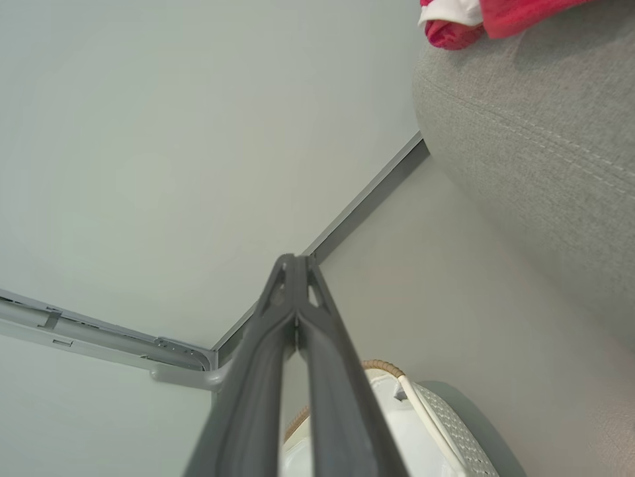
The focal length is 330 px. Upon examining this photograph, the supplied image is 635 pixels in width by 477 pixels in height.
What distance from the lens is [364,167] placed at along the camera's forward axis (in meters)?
0.685

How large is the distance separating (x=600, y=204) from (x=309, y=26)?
488 millimetres

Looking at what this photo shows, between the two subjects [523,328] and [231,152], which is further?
[231,152]

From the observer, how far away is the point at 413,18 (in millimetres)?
544

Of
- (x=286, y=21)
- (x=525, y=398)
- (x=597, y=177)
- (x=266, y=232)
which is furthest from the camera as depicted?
(x=266, y=232)

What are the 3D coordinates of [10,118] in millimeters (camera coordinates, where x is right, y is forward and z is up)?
(-484, 452, 191)

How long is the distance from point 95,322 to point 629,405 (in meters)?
0.955

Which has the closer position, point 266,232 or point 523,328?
point 523,328

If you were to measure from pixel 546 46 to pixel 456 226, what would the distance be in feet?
1.402

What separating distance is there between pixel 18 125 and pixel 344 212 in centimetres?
62.0

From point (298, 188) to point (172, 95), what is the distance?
291 millimetres

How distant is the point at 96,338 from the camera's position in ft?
2.362

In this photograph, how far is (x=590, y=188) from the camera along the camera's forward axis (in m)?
0.179

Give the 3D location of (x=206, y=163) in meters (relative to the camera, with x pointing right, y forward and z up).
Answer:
(-0.210, 0.595, 0.141)

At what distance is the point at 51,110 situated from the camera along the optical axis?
468 mm

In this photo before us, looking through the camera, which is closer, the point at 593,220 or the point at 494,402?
the point at 593,220

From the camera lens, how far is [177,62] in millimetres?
487

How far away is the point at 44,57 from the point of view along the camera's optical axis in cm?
42.6

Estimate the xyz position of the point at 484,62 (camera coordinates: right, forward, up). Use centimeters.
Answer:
(12.1, 24.3, 12.7)

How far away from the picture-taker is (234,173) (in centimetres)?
62.1

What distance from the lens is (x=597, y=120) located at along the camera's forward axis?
0.172m

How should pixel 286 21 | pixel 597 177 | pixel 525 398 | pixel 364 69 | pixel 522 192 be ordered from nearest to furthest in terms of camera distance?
pixel 597 177 < pixel 522 192 < pixel 525 398 < pixel 286 21 < pixel 364 69

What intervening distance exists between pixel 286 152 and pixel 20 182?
0.482 m
